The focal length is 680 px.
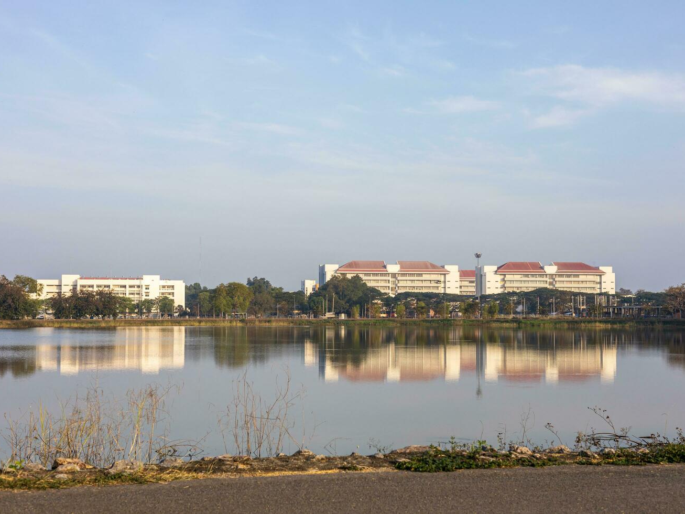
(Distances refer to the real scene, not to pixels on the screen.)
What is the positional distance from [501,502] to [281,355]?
29038mm

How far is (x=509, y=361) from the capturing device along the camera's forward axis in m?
33.2

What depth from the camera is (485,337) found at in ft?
192

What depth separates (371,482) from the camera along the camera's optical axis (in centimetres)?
830

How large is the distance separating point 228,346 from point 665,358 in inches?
1003

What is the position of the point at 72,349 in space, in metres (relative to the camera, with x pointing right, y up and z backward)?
(-15.59, -5.32, -39.38)

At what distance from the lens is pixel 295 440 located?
45.4ft

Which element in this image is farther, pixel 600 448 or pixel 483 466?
pixel 600 448

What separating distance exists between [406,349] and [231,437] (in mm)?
29924

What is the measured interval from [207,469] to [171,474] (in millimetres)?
619

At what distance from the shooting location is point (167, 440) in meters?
13.7

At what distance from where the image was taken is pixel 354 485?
8.15 metres

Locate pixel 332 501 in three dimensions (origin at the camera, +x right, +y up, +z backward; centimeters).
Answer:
(-11, -273, -759)

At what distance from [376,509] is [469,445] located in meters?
6.17

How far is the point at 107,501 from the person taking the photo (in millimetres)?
7523

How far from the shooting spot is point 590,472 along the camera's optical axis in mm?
8856

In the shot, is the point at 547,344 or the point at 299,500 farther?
the point at 547,344

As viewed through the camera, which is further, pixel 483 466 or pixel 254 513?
pixel 483 466

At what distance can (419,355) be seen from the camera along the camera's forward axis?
37.3 m

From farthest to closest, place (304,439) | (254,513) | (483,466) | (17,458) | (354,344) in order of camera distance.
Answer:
(354,344) > (304,439) > (17,458) > (483,466) > (254,513)

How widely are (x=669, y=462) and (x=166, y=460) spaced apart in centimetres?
743

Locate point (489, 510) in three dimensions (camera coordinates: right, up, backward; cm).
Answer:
(158, -273, -726)

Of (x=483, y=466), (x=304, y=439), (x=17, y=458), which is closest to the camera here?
(x=483, y=466)
